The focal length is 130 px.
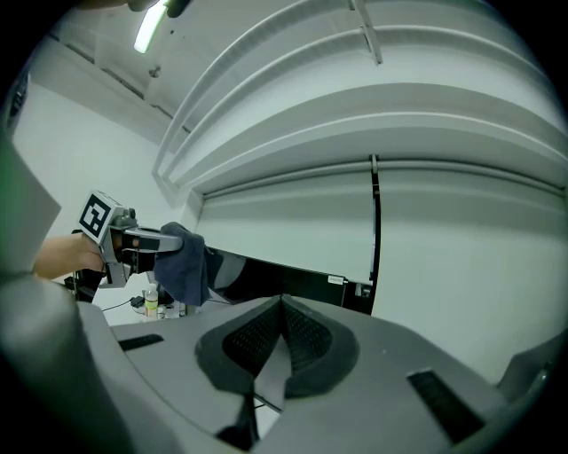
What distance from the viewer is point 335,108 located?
52.7cm

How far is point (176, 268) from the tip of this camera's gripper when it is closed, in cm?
20.8

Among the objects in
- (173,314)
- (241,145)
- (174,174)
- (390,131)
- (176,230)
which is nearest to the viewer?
(176,230)

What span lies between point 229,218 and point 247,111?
2.723 feet

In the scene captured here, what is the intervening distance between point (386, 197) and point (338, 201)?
231 mm

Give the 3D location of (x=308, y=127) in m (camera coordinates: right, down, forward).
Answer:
(0.140, -0.589, 0.671)

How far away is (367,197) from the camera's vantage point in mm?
571

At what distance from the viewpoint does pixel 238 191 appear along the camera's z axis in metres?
1.153

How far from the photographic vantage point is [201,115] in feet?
5.369

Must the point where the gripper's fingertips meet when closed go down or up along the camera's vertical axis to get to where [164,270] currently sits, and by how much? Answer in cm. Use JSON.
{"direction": "down", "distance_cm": 2.2}

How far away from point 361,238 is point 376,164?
1.221 feet

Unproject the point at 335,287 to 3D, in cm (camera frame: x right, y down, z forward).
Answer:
(7.6, 8.8, 18.1)

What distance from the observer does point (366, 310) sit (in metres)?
0.454

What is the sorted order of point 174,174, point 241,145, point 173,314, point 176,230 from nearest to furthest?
point 176,230
point 173,314
point 241,145
point 174,174

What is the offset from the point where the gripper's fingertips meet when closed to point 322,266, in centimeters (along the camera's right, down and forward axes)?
(18.6, 12.9, 49.9)

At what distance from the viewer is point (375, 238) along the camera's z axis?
513 millimetres

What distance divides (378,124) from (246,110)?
2.528 feet

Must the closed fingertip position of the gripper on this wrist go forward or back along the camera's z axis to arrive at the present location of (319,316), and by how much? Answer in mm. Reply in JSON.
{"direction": "back", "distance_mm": 33}

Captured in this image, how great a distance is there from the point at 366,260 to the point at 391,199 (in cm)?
30.1

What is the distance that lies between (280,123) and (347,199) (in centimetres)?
59.9

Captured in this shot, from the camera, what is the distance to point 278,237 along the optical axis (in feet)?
2.574

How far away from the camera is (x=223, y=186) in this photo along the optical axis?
1.229 m

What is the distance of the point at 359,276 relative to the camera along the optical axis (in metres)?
0.507

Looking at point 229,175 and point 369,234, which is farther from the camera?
point 229,175

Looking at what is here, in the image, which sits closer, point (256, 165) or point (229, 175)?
point (256, 165)

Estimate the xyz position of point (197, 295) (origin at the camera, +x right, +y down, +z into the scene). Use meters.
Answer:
(-0.166, 0.130, 0.214)

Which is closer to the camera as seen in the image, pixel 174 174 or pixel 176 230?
pixel 176 230
